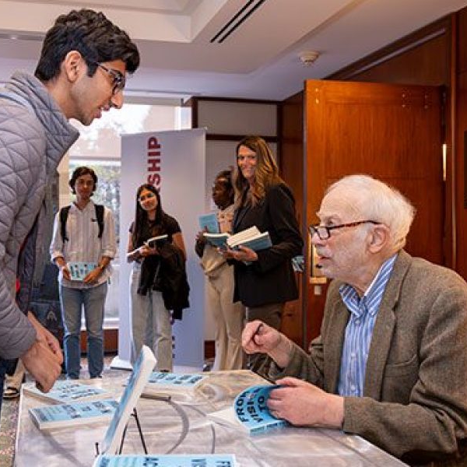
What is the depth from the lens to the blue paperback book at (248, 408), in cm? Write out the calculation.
Opposite edges: (210, 415), (287, 424)
Real size across the view ~ 16.2 cm
Size in the image = sqrt((287 - 210)**2 + (424 - 415)**2) = 78 px
Focal length ~ 630 px
Distance from the camera = focal length * real size / size in the image = 630 * 16.2 / 78 = 130.8 cm
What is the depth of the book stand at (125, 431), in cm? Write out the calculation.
Opposite edges: (95, 446), (147, 446)
Real size across the view ~ 9.8 cm
Size in the image = 147 - 95 = 52 px
Distance from the camera = focal length * real size / size in the image = 630 * 9.8 / 52 = 118.7 cm
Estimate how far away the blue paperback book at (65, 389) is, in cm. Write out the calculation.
Opposite edges: (22, 392), (108, 392)
Real size across the view ~ 21.4 cm
Size in the image = 108 - 22 = 86 px
Distance from the camera = focal length * real size / size in the image = 630 * 21.4 / 86 = 156.8 cm
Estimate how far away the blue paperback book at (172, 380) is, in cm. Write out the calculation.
Opposite edges: (148, 379), (200, 381)
Real size across the view ~ 13.4 cm
Size in the image = sqrt((200 - 148)**2 + (381 - 379)**2) = 52 px
Distance from the camera = focal length * real size / size in the image = 630 * 13.4 / 52 = 162.3 cm
